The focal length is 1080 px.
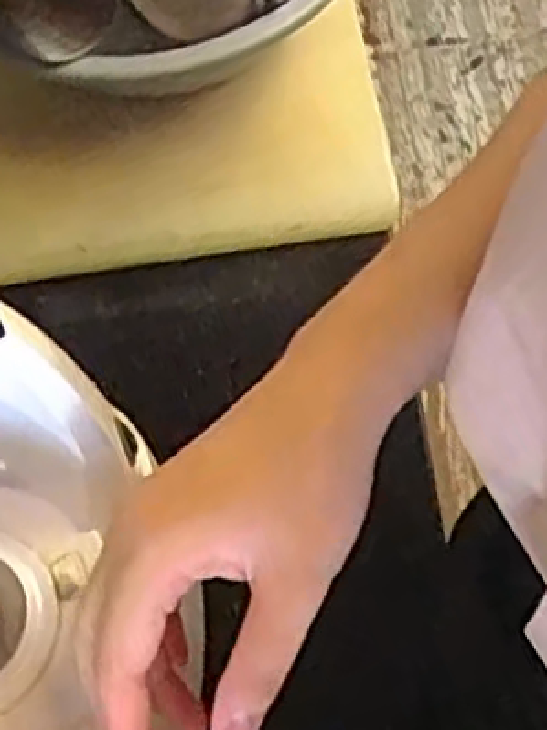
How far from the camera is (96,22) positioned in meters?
0.63

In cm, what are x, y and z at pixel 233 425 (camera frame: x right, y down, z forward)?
(-1.4, 2.1, 38.6)

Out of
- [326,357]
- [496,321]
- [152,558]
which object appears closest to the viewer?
[496,321]

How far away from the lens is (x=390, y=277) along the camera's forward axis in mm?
406

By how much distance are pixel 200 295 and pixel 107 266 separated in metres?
0.06

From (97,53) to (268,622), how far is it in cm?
38.7

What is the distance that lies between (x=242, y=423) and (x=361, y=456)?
4.4 centimetres

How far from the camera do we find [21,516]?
0.46 m

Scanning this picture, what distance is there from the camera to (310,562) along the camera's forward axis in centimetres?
36.1

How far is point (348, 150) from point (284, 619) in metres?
0.39

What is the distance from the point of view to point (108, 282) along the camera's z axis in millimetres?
687

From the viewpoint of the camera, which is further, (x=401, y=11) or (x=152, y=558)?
(x=401, y=11)

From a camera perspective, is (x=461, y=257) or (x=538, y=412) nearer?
(x=538, y=412)

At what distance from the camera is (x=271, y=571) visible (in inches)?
14.09

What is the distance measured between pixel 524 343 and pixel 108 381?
0.42 meters

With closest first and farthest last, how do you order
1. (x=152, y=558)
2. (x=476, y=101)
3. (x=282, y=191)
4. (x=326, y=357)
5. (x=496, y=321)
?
1. (x=496, y=321)
2. (x=152, y=558)
3. (x=326, y=357)
4. (x=282, y=191)
5. (x=476, y=101)

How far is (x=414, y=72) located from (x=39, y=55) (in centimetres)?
135.3

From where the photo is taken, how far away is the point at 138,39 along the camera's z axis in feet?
2.05

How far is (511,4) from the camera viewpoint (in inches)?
76.30

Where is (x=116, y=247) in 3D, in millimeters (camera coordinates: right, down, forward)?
(-100, -75, 683)

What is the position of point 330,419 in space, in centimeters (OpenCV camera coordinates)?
(1.9, 1.9, 37.5)

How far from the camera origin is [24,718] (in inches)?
16.61

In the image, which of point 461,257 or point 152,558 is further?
point 461,257
